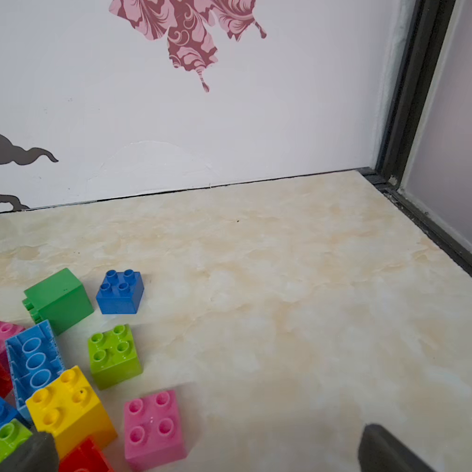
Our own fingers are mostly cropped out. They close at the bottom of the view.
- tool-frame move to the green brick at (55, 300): left: 12.4 centimeters, down: 4.7 centimeters, forward: 15.2 centimeters
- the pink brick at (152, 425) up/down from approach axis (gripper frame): down: 7.2 centimeters
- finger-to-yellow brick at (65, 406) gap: 11.9 centimeters
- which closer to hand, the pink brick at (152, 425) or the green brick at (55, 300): the pink brick
